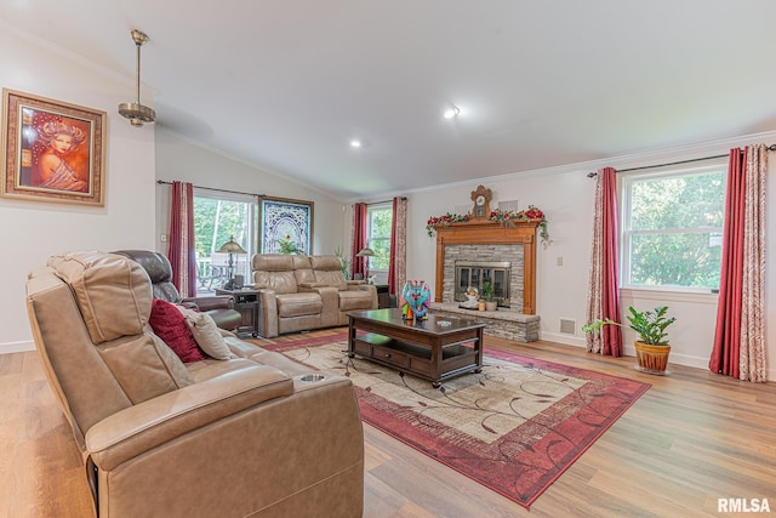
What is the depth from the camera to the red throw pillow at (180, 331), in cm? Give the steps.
Edge pixels: (154, 299), (190, 362)
Physical size across the view ≈ 36.8 cm
Size in pixels = √((190 − 154)² + (362 − 299)²) = 73 px
Focal length ≈ 380 px
Depth = focal length × physical size / size in pixels = 380 × 36.8 / 73 = 191.6 cm
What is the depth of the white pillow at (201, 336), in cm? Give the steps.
Edge pixels: (176, 306), (230, 359)
Physical size across the view ≈ 42.0 cm
Size in pixels = √((230 − 176)² + (359 − 306)²) = 76 px
Depth = focal length × physical size / size in pixels = 380 × 42.0 / 76 = 210.0 cm
